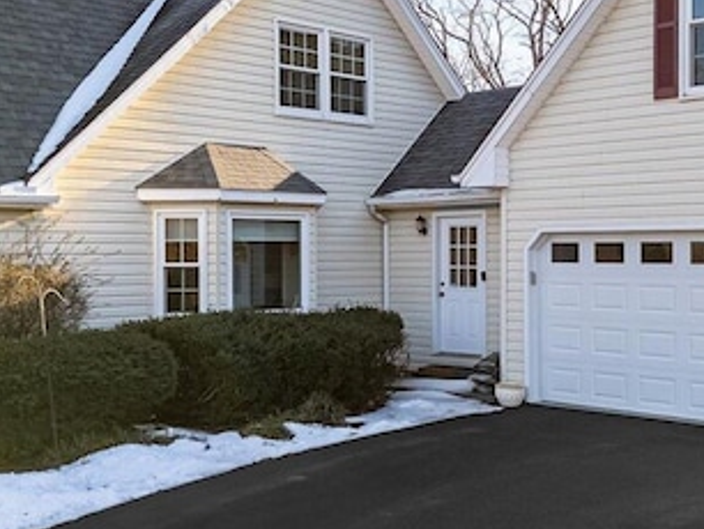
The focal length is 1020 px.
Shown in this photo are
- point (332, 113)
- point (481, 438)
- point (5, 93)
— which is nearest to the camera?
point (481, 438)

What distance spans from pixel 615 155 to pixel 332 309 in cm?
477

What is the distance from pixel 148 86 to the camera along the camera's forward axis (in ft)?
45.8

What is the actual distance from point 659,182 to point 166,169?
6707 millimetres

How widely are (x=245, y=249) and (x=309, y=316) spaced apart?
216cm

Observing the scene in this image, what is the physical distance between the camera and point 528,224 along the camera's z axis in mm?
12856

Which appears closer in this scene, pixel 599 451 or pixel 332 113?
pixel 599 451

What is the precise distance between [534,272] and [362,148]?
15.5 feet

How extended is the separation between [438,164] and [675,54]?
5373mm

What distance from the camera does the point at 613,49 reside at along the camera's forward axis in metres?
12.0

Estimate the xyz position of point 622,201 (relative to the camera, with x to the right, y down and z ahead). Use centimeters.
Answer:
(320, -75, 1188)

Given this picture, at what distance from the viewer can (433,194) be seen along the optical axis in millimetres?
15316

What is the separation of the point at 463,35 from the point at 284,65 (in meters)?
20.4

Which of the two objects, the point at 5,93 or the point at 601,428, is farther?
the point at 5,93

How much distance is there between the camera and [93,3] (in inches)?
620

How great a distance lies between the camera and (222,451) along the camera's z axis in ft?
33.6

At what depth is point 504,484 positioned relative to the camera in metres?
8.87

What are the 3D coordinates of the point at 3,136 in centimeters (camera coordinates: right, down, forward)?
(-444, -163, 1321)

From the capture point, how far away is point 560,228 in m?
12.5

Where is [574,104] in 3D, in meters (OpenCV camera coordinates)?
(2.73, -1.96, 12.34)

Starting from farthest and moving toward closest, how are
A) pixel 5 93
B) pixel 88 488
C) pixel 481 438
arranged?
pixel 5 93
pixel 481 438
pixel 88 488

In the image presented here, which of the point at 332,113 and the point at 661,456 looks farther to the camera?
the point at 332,113

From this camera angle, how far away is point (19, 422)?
1009 cm
